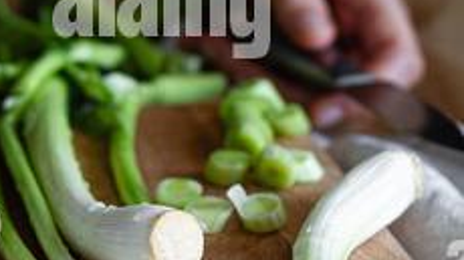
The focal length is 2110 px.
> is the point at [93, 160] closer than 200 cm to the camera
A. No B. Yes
B.
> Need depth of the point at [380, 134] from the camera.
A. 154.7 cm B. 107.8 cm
B.
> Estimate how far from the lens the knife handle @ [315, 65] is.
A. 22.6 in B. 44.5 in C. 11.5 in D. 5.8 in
B.
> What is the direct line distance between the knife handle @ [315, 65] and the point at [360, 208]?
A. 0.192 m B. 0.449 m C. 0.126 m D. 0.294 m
A.
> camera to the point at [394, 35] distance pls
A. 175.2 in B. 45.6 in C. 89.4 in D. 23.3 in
B.
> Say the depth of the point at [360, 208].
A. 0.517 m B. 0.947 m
B.
